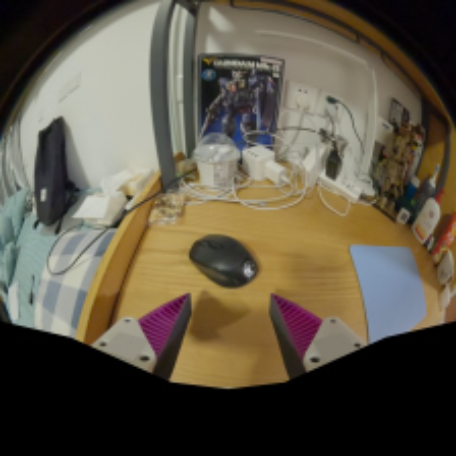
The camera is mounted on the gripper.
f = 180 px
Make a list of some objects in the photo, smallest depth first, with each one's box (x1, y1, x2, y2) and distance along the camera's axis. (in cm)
- black computer mouse: [189, 234, 259, 287], 22.6 cm
- Gundam model box: [197, 53, 285, 151], 32.0 cm
- clear plastic dome container: [193, 132, 240, 163], 32.6 cm
- white wall socket: [285, 79, 320, 114], 35.3 cm
- white wall socket: [316, 92, 346, 122], 35.5 cm
- white power strip: [320, 169, 362, 204], 36.1 cm
- white power adapter: [242, 145, 275, 181], 37.1 cm
- white cable: [181, 165, 305, 210], 37.3 cm
- white power adapter: [265, 161, 289, 185], 37.4 cm

